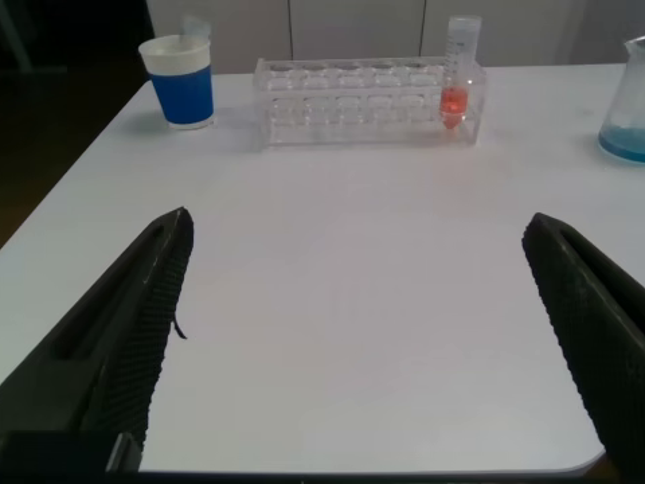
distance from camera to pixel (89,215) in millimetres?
Estimated at 392 millimetres.

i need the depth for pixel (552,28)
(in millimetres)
About 1061 millimetres from the camera.

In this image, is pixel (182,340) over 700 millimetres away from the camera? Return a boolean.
False

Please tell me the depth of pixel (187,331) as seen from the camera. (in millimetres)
That's 289 millimetres.

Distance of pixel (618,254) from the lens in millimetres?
337 millimetres, roughly.

